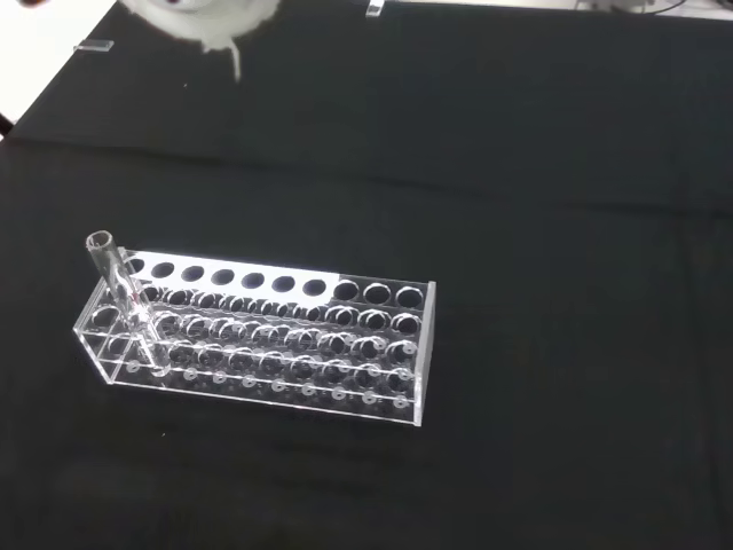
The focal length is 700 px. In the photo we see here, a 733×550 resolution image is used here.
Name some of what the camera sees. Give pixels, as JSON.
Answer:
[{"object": "clear rack", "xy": [257, 332]}]

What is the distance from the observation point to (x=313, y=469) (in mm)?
502

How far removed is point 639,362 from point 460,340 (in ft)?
0.45

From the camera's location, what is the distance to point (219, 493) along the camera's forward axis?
1.619 feet

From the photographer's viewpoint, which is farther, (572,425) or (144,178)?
(144,178)

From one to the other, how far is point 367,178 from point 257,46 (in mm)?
277

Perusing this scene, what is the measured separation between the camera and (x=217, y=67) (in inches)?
32.78

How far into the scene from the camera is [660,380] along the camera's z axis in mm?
538

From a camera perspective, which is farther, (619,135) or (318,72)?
(318,72)

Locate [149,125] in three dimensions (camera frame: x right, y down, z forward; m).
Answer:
(-0.239, -0.164, 0.765)

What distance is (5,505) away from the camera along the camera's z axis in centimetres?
49.4

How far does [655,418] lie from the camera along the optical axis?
1.698 feet

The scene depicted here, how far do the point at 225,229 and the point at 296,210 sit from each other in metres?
0.07

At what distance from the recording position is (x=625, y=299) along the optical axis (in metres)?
0.59

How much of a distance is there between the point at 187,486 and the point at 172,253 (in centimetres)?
22.9

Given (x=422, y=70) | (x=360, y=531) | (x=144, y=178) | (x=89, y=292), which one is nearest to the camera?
(x=360, y=531)

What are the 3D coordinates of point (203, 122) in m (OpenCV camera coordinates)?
(-0.182, -0.168, 0.766)

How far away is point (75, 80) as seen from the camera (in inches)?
32.47
